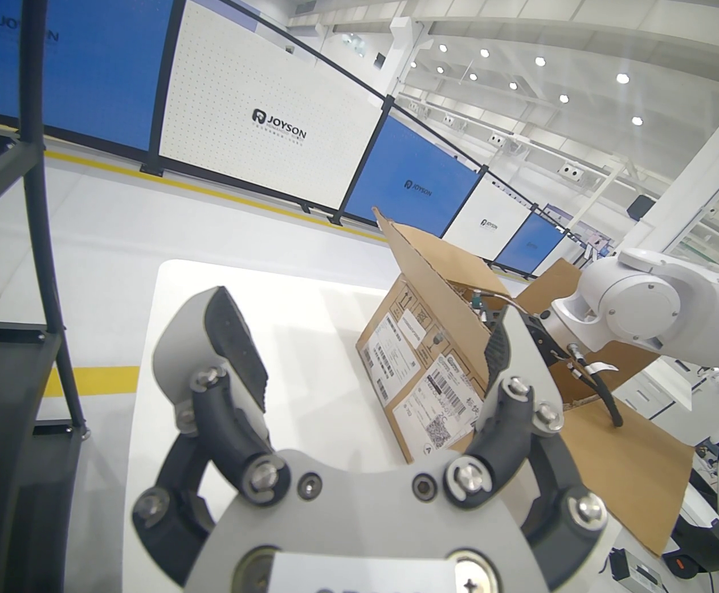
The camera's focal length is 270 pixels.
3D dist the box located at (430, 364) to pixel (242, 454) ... 28.5 cm
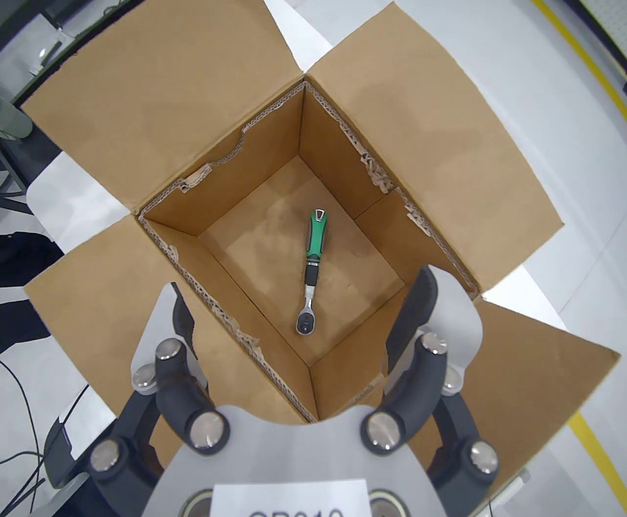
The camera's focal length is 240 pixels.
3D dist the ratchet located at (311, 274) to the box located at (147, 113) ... 27.6 cm
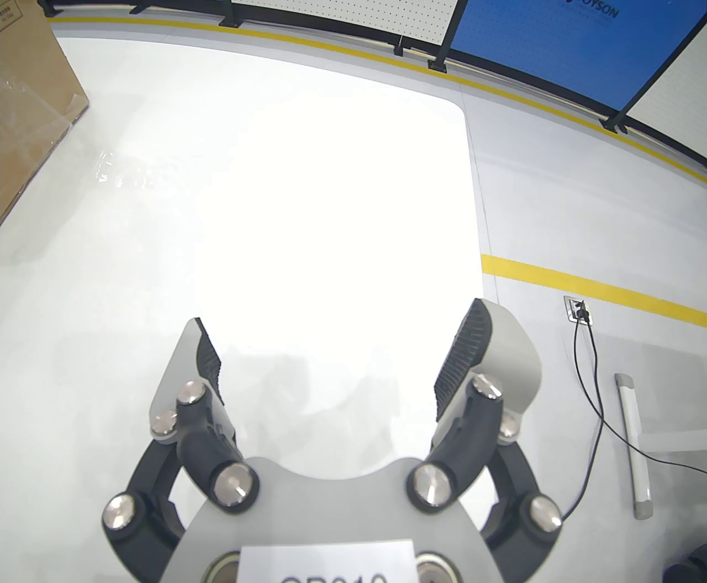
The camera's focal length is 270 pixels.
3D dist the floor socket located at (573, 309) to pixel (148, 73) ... 147.1 cm
